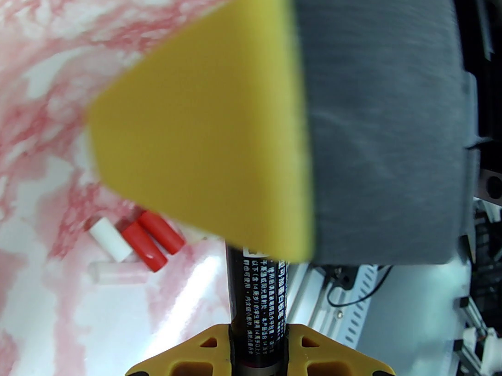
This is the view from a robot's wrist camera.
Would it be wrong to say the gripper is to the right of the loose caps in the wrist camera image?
No.
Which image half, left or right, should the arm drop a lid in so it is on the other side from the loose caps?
Right.
